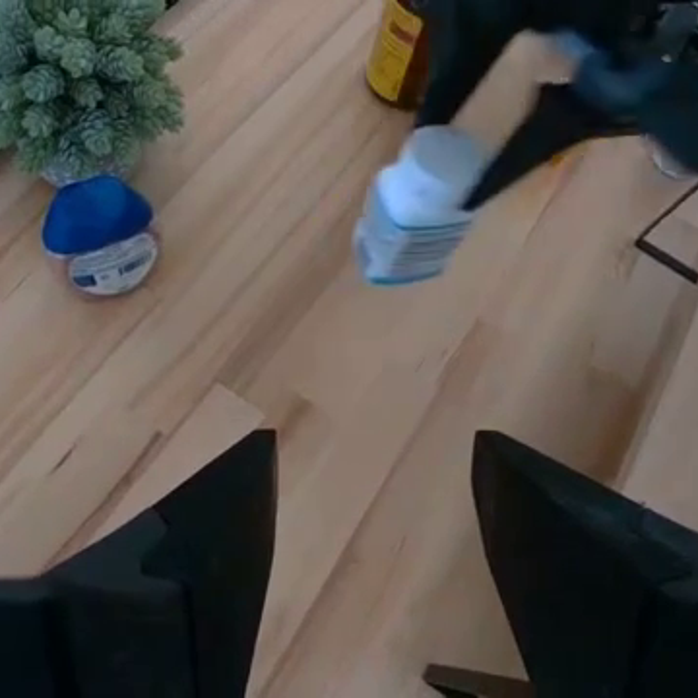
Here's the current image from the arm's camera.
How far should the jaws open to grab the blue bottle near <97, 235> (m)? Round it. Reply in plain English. The blue bottle near <97, 235> is roughly 0.07 m across.
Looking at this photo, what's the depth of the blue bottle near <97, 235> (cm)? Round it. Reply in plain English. The camera sees the blue bottle near <97, 235> at a depth of 39 cm.
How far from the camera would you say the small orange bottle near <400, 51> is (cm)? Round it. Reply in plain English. Measured from the camera, the small orange bottle near <400, 51> is 52 cm away.
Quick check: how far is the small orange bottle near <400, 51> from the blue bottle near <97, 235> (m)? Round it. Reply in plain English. A straight line from the small orange bottle near <400, 51> to the blue bottle near <97, 235> would be 0.30 m long.
